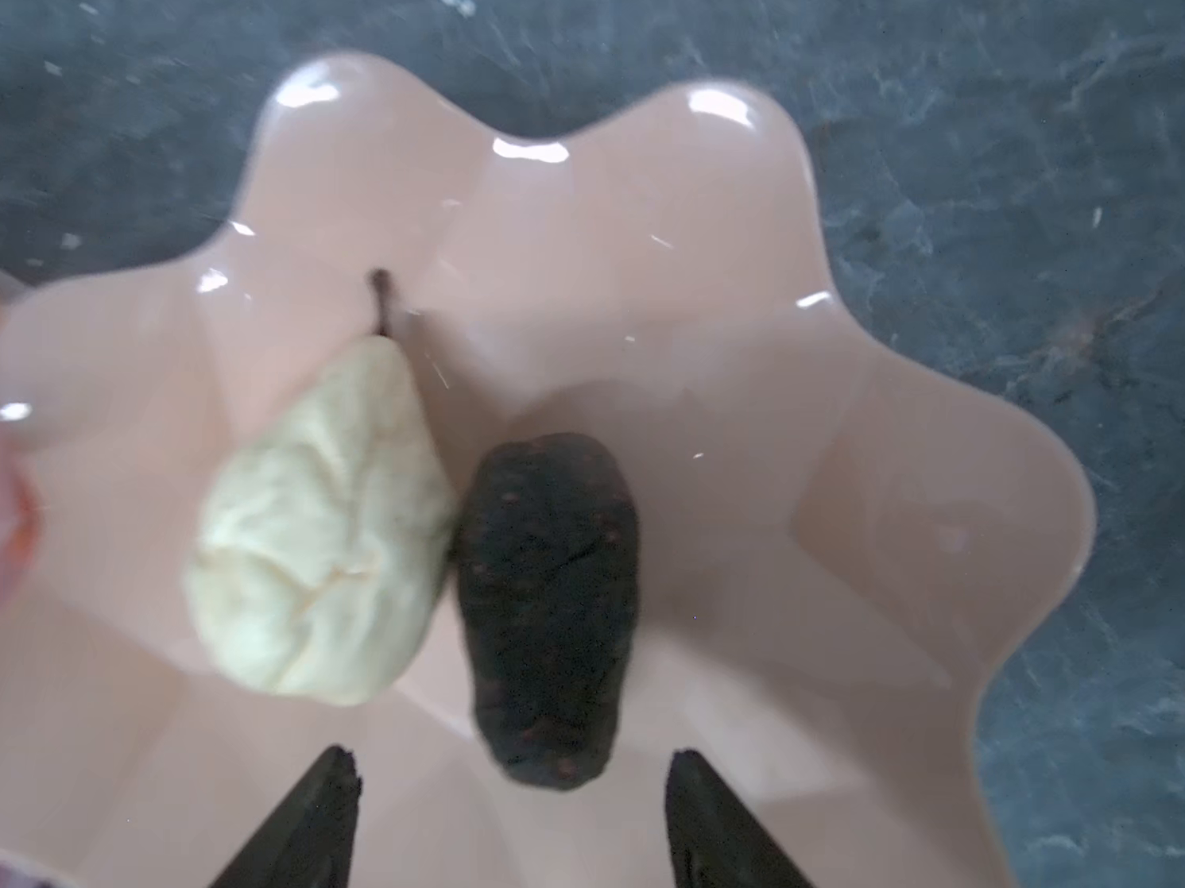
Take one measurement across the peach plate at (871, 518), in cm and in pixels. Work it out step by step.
Actual size: about 23.7 cm
Edges: (33, 484), (1083, 562)
Size in pixels = sqrt((1083 - 33)^2 + (562 - 484)^2) = 1053 px
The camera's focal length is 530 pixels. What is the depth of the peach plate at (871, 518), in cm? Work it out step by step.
Distance = focal length * actual size / size in pixels = 530 * 23.7 / 1053 = 11.9 cm
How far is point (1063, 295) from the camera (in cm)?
16.9
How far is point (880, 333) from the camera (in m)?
0.174
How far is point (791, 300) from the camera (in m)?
0.131
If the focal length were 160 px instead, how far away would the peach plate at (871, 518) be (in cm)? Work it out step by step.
Distance = focal length * actual size / size in pixels = 160 * 23.7 / 1053 = 3.6 cm
